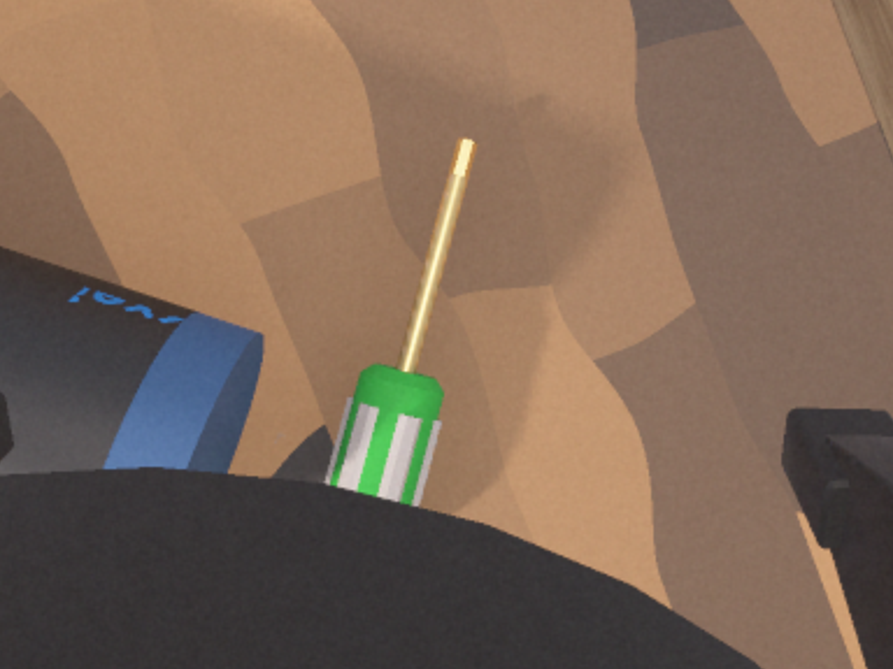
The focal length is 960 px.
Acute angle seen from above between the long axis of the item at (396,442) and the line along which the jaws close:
77 deg
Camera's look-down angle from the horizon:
88 deg
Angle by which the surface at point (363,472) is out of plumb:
83 deg
